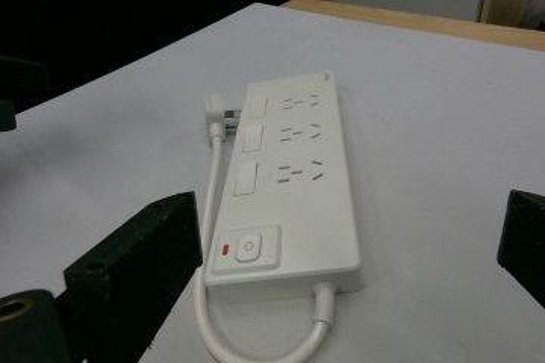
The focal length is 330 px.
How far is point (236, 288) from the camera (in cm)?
17.7
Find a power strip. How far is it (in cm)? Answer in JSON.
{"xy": [286, 241], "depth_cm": 18.5}
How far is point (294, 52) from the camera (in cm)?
42.1
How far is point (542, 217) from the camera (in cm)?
7.9
